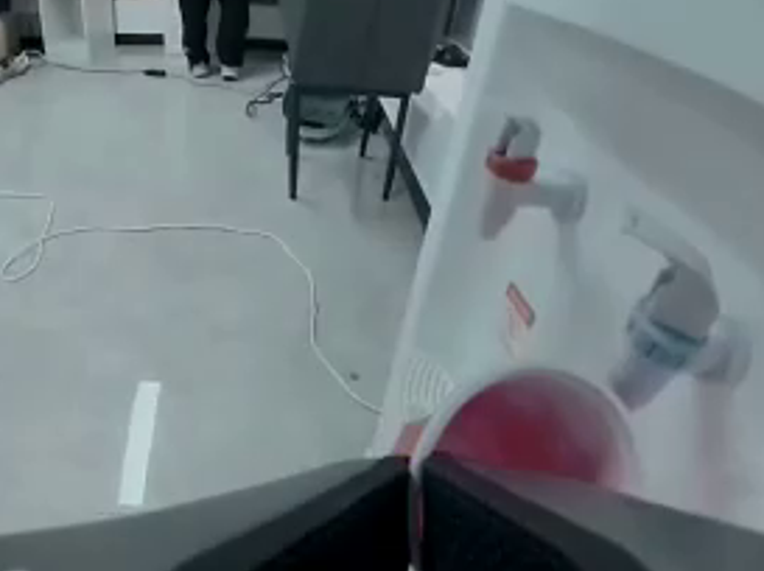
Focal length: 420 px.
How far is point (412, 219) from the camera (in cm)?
141.1
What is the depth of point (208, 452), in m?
0.673
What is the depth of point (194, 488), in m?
0.615
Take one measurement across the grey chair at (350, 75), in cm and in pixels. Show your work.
Actual size ≈ 37.1 cm
Edge pixels: (286, 70), (423, 81)
Apparent size = √((423 - 286)² + (81 - 70)²) = 137 px
